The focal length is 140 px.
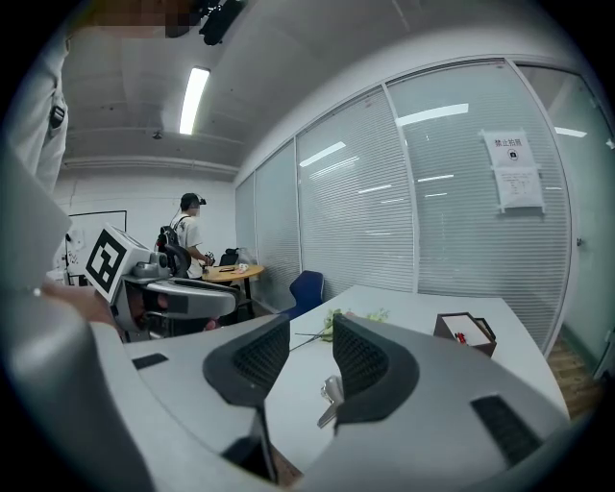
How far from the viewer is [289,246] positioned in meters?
1.697

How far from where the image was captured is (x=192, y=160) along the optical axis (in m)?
2.205

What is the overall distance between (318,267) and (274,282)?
3.111ft

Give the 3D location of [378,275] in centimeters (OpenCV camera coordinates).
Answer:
(49.2, 21.9, 98.0)

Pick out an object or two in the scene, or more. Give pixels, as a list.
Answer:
- person (192, 231)

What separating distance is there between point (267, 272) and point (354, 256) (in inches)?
58.42

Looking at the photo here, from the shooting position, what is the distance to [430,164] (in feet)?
2.215

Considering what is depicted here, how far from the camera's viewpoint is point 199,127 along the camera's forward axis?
2.133 meters

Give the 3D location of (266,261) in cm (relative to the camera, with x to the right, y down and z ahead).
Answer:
(-65.7, 25.8, 215.0)

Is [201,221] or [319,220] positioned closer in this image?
[319,220]

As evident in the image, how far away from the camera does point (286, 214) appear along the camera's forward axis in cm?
169.9

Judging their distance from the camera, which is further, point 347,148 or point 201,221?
point 201,221

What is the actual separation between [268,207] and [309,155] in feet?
3.124

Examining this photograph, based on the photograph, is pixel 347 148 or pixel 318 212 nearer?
pixel 347 148

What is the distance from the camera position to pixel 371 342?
6.6 cm

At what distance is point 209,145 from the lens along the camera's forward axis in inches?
102.07

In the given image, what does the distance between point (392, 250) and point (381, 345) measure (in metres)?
0.987

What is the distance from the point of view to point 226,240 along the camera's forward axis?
10.005ft
